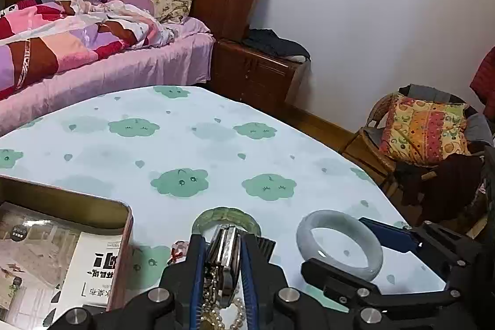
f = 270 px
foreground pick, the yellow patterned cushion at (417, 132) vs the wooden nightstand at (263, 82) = yellow patterned cushion
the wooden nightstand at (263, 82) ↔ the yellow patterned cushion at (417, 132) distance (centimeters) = 93
